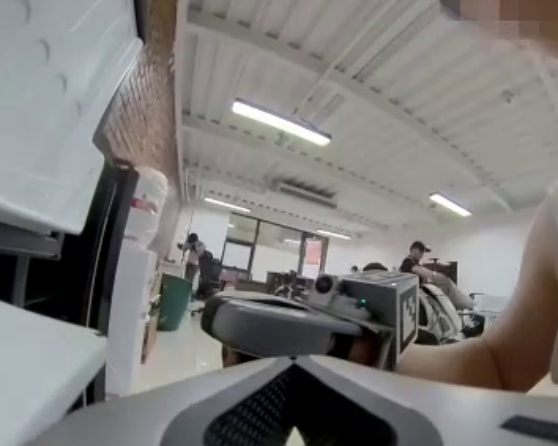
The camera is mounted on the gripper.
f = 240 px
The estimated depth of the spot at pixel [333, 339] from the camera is 15 centimetres.
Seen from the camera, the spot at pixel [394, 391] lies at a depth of 6 centimetres.
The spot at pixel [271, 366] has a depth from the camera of 9 centimetres.
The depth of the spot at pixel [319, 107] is 274 centimetres.
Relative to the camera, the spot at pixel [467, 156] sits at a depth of 275 centimetres.
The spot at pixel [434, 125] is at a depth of 248 centimetres.
